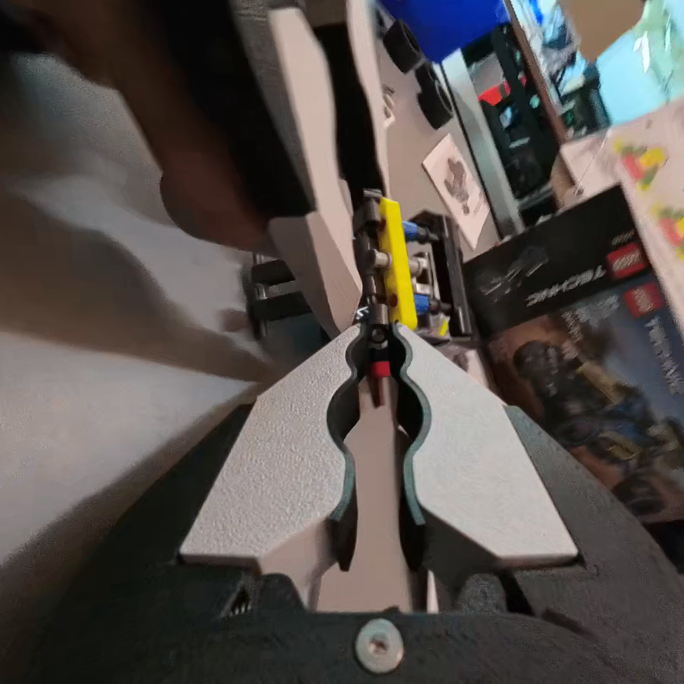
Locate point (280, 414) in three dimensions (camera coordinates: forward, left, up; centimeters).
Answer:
(9.2, 1.3, -1.7)

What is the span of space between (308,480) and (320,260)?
0.07 metres

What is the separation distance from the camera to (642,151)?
443 mm

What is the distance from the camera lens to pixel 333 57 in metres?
0.13

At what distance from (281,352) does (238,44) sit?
0.12 m

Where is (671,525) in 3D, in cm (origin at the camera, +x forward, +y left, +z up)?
(144.6, -130.6, -73.1)

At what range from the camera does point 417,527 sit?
0.07m

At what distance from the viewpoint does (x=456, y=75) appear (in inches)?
26.36

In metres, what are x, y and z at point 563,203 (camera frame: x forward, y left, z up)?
(0.463, -0.261, 0.159)

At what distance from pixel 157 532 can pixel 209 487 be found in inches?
0.42

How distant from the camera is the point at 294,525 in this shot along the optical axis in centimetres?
6.7

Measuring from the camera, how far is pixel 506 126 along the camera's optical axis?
2624mm

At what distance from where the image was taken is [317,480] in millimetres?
75

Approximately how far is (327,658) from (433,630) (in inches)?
0.53

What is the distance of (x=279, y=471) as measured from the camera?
0.08m

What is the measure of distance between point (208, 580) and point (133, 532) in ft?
0.06

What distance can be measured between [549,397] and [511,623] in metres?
0.32

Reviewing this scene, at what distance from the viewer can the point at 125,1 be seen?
86mm
